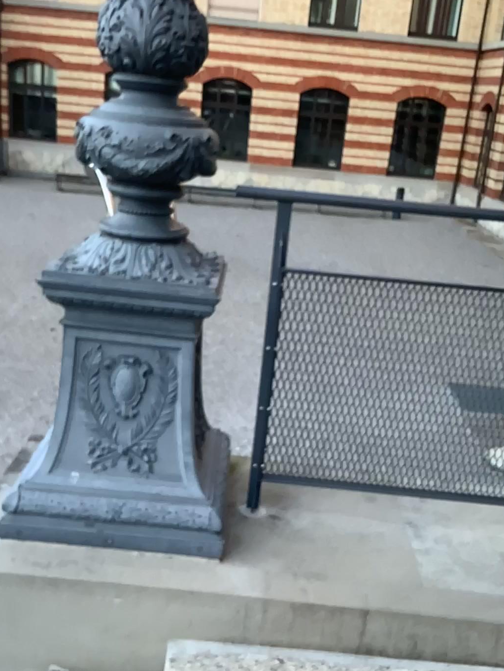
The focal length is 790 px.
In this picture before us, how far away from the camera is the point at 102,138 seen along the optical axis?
204 centimetres

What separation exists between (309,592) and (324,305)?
2.65 feet

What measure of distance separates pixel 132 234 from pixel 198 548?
0.89m

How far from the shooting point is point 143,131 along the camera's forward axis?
2031 millimetres

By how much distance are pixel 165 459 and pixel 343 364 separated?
1.94ft

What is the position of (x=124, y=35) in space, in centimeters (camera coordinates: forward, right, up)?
(203, -32, 75)

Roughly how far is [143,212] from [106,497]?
2.58 feet

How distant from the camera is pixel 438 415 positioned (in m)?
2.39

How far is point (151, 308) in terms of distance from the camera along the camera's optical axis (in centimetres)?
211

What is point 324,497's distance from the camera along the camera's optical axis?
259cm

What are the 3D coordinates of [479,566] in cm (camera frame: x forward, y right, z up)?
(234, 68, -69)

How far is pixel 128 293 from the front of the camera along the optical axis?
2.09 m

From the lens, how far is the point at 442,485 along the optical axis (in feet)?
8.07

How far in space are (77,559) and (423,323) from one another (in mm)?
1187

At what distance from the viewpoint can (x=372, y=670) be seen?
2.08 meters

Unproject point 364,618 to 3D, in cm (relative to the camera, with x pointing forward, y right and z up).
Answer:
(212, 31, -77)

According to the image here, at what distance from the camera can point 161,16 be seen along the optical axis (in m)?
1.98

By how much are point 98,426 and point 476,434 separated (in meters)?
1.13
